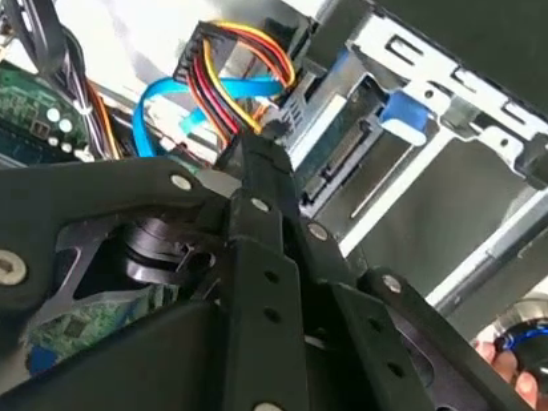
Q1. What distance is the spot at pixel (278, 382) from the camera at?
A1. 7.0 centimetres

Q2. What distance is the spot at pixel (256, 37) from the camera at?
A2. 21.6 centimetres

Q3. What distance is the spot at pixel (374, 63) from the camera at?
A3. 19.5 centimetres

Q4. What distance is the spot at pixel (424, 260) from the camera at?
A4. 27.8 centimetres

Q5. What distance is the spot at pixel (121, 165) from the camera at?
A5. 10.4 centimetres

